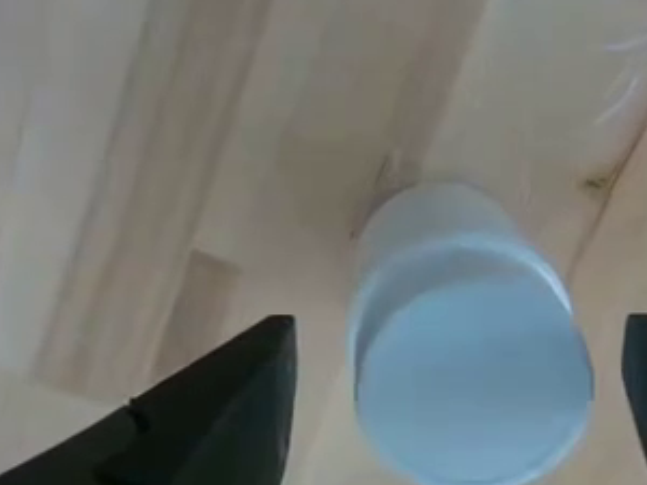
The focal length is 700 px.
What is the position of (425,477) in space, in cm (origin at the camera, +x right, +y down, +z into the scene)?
(1.6, 3.6, 10.7)

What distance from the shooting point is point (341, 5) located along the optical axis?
0.159 meters

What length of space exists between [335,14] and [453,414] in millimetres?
97

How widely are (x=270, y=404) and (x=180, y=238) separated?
0.310 ft

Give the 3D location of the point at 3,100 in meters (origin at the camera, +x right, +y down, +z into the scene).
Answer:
(-0.075, -0.034, 0.175)

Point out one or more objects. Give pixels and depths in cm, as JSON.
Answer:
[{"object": "sixth upright bottle", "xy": [469, 367], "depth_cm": 10.2}]

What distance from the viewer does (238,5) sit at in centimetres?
16.1

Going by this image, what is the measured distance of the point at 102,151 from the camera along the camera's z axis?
0.575ft

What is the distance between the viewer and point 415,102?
163 millimetres

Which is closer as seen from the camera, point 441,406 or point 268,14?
point 441,406

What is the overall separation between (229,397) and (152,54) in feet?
0.362

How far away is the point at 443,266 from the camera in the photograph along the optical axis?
10.6cm

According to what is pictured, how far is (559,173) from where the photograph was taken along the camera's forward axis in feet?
0.536

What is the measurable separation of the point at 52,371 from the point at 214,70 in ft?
0.297

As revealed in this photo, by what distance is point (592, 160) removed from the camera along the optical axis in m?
0.161

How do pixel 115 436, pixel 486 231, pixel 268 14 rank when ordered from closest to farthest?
pixel 115 436, pixel 486 231, pixel 268 14

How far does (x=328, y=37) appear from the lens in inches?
6.33

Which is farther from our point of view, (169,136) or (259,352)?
(169,136)
